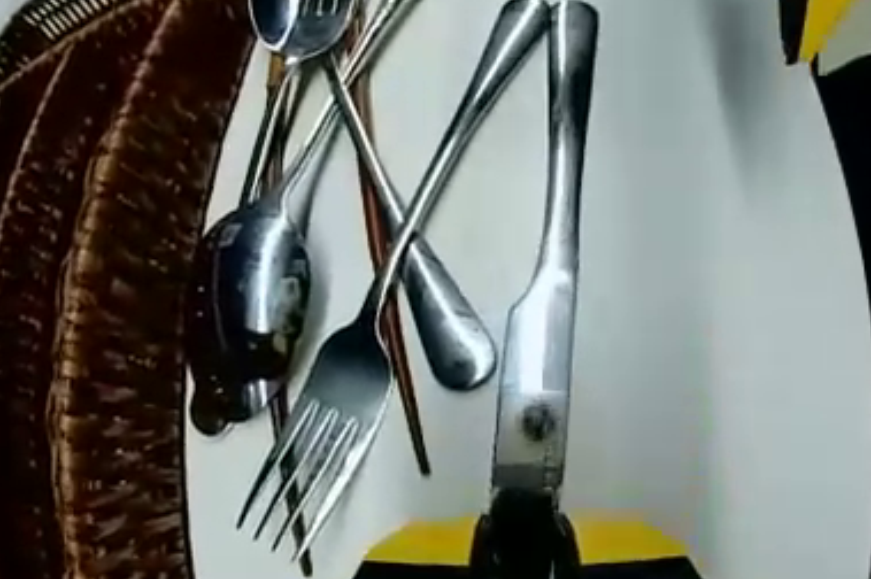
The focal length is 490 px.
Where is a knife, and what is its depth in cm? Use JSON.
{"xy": [518, 527], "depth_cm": 12.5}
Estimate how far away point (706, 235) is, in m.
0.142
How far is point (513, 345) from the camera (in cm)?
13.8
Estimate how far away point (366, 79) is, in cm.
16.1
